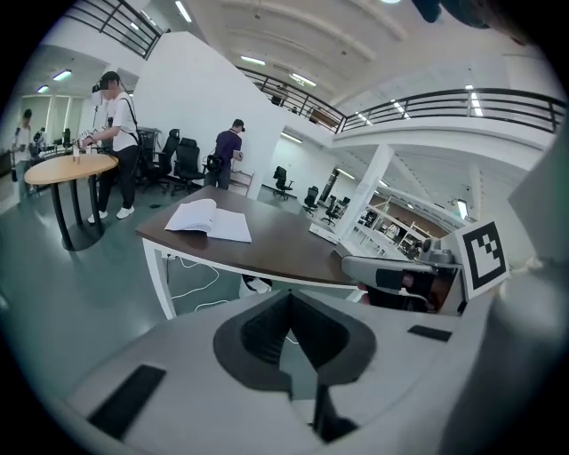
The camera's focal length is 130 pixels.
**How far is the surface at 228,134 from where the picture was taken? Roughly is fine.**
Maybe 70 in.

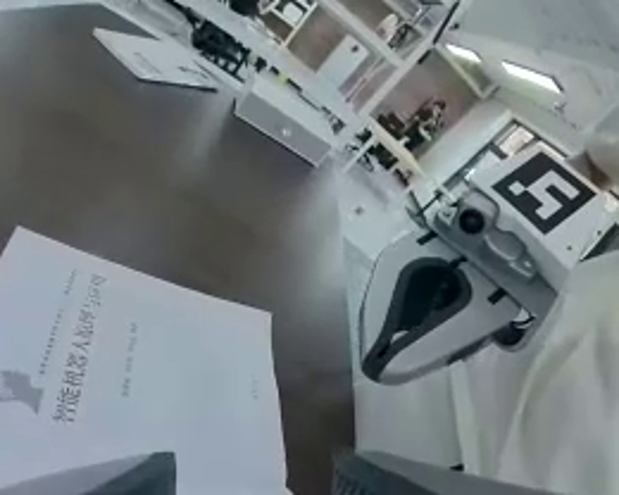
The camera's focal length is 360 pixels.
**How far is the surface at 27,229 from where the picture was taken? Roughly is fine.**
Maybe 10 in.

